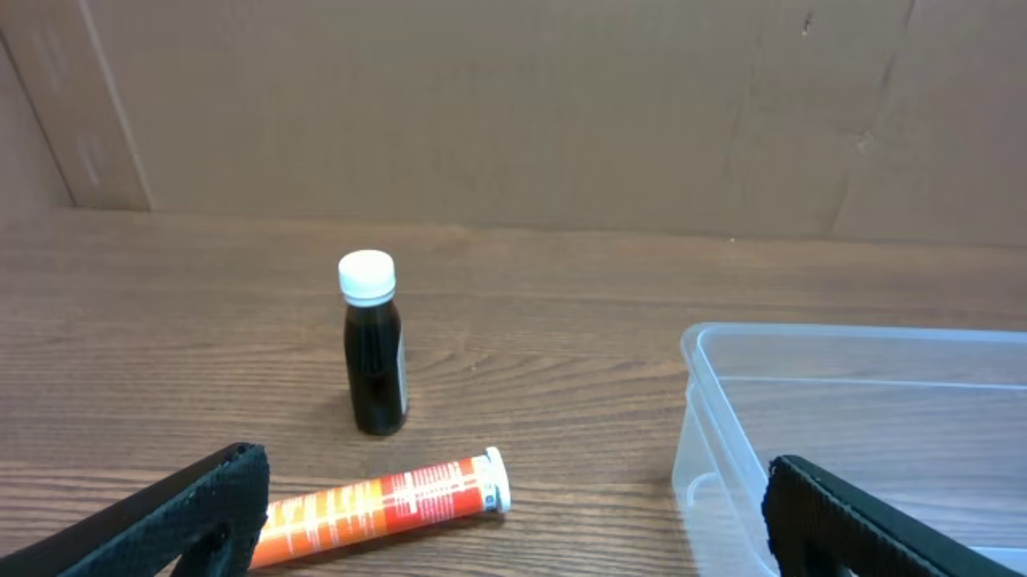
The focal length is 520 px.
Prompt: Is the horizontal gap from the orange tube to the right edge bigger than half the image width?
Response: yes

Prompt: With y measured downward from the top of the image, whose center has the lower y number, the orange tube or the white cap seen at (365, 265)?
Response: the white cap

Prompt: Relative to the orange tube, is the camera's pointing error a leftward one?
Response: no

